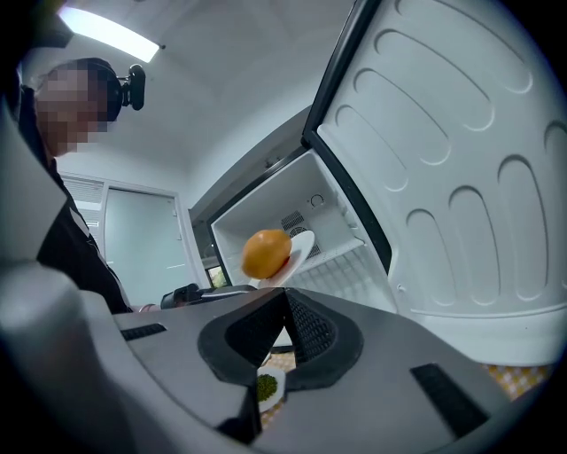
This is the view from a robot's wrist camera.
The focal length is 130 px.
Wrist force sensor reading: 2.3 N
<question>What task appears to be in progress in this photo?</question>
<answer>A plate with a rounded item appears to be being moved into or out of a refrigerator.</answer>
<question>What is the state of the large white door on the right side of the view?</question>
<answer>The large white door is open.</answer>
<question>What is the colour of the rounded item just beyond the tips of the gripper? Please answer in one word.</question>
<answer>Orange</answer>
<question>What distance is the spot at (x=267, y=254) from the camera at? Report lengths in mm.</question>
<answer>around 173 millimeters</answer>
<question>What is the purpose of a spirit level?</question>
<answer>A spirit level is used to check whether a surface is horizontal or vertical.</answer>
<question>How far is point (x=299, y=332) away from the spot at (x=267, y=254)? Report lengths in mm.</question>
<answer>around 105 millimeters</answer>
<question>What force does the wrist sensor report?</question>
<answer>The wrist sensor reports a force of 2.3 N.</answer>
